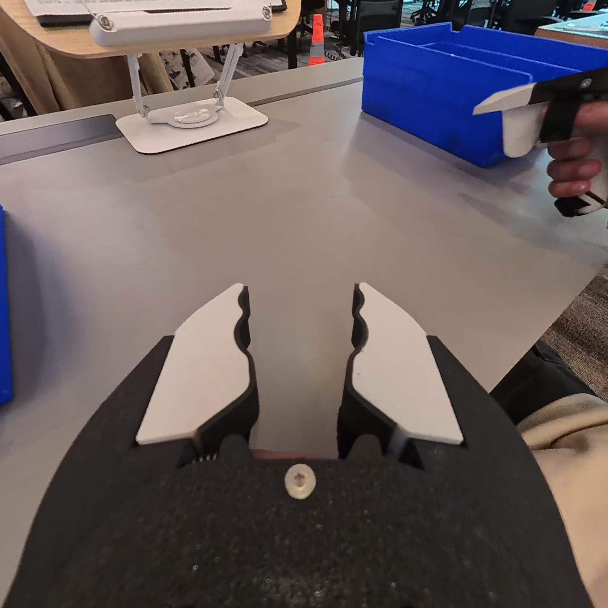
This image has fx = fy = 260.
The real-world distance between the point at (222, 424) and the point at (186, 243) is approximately 9.5 inches.
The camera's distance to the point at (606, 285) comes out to 46.7 inches.
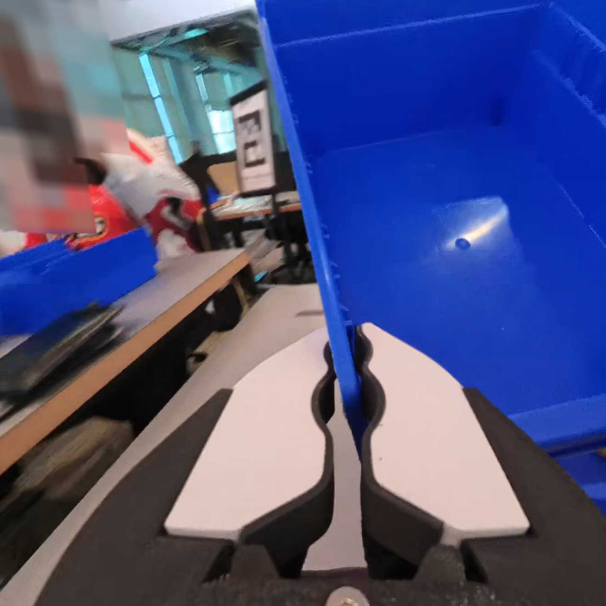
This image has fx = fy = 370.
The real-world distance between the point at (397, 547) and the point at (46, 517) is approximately 70.5 inches.
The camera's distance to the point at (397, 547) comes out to 2.5 inches.
